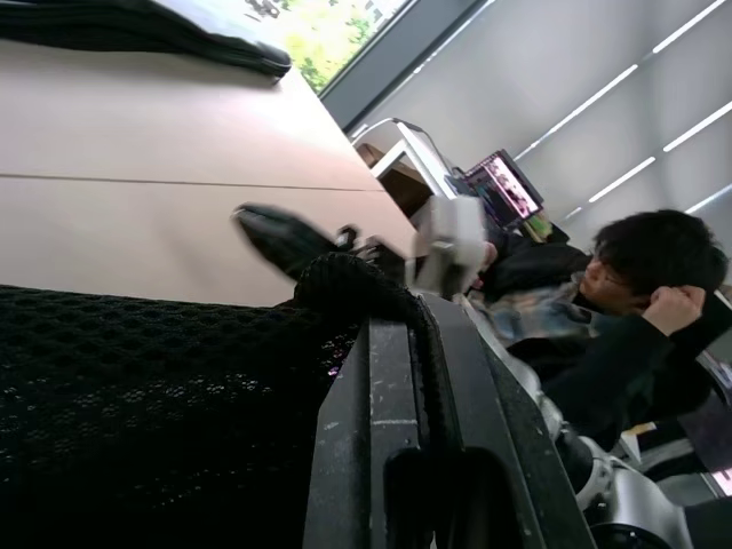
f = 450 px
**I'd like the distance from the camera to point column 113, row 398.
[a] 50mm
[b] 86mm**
[b] 86mm

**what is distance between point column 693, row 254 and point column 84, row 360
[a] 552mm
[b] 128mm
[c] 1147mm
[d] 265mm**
[c] 1147mm

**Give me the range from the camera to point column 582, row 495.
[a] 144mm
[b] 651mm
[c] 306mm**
[c] 306mm

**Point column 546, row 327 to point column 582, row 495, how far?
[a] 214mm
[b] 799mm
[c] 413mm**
[b] 799mm

